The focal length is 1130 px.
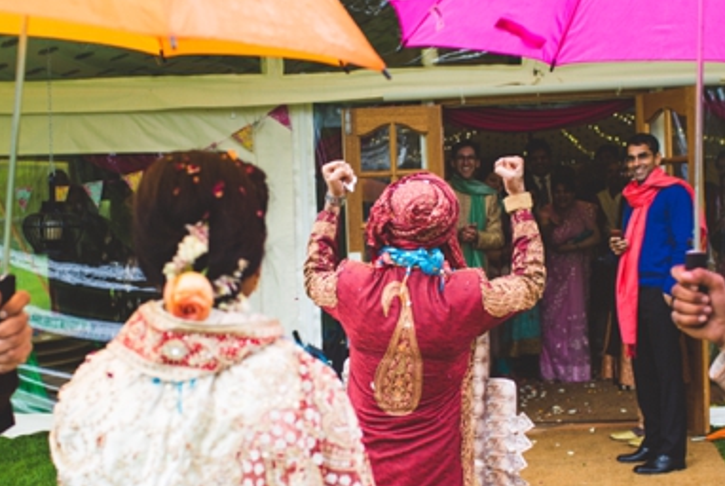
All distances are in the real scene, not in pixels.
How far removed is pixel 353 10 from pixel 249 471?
262 inches

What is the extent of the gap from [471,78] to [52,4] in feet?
20.3

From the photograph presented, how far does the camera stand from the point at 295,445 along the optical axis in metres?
1.92

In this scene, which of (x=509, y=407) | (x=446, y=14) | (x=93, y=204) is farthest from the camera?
(x=93, y=204)

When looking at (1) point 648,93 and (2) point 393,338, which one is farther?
(1) point 648,93

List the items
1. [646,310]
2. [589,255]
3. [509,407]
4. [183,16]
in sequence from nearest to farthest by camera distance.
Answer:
[183,16], [509,407], [646,310], [589,255]

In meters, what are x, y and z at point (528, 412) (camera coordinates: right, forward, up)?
(1.27, 8.58, -1.30)

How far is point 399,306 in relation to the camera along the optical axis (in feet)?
11.7

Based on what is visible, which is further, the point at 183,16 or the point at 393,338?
the point at 393,338

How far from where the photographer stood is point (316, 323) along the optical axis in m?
8.02

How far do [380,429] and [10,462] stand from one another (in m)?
4.50

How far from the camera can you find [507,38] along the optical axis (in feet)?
10.9

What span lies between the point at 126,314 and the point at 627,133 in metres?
6.74

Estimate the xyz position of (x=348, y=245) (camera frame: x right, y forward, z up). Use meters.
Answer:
(-0.10, 8.07, -0.02)

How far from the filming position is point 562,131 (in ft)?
43.0

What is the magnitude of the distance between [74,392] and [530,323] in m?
8.20

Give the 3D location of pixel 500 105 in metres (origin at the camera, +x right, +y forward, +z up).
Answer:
(1.09, 8.96, 1.09)

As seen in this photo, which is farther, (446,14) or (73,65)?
(73,65)

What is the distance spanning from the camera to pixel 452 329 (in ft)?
11.7

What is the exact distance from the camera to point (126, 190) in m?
8.16

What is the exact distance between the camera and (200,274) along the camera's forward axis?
6.40 feet

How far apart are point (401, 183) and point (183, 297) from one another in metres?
1.89

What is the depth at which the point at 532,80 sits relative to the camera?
779 centimetres
